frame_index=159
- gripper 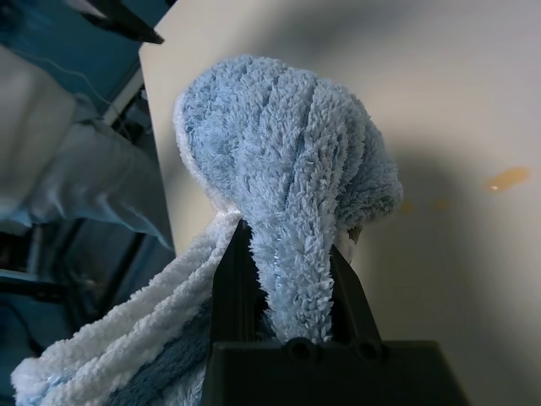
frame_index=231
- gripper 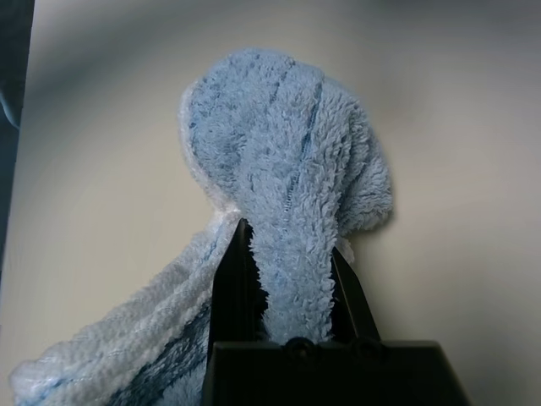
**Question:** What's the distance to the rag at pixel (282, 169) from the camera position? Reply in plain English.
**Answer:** The rag at pixel (282, 169) is at a depth of 112 mm.

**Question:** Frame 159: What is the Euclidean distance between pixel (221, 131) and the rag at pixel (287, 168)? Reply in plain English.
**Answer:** distance from pixel (221, 131) to the rag at pixel (287, 168) is roughly 31 mm

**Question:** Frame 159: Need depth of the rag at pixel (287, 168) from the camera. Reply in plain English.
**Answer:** Looking through the camera, the rag at pixel (287, 168) is about 108 mm away.

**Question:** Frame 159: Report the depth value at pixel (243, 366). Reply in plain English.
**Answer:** The camera sees pixel (243, 366) at a depth of 63 mm.

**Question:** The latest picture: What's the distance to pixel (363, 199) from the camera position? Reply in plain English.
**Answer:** From where the picture was taken, pixel (363, 199) is about 129 mm away.

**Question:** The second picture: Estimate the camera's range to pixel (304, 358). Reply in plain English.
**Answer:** The distance from the camera to pixel (304, 358) is 64 mm.

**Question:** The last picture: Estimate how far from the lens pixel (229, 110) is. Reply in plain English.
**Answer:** Relative to the camera, pixel (229, 110) sits at a depth of 129 mm.

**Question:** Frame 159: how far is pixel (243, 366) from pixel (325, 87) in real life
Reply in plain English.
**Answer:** Straight-line distance, pixel (325, 87) to pixel (243, 366): 94 mm.

